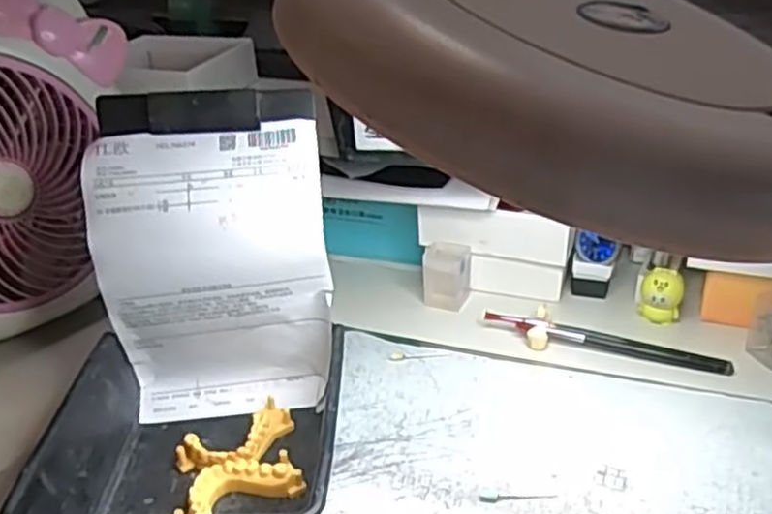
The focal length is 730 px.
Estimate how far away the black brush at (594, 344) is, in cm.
57.8
